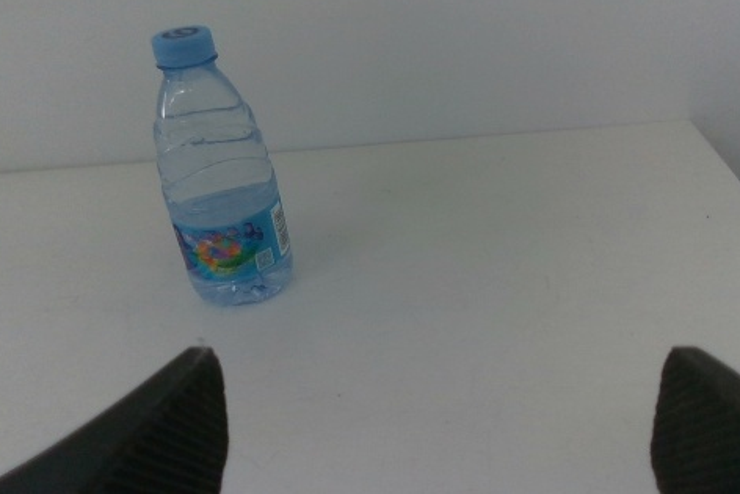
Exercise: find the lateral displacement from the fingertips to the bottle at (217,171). left: 115 mm
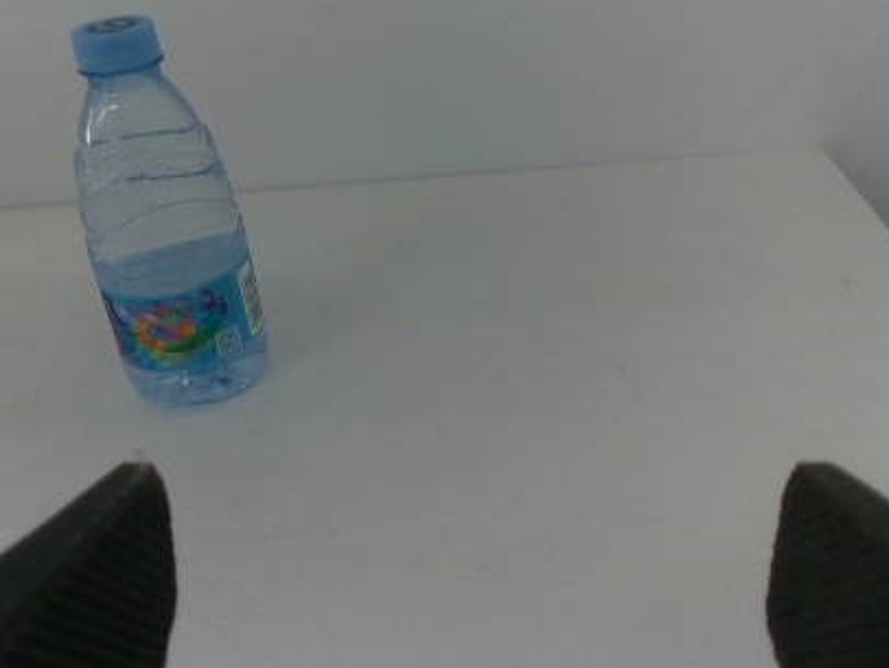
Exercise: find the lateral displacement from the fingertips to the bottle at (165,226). left: 113 mm
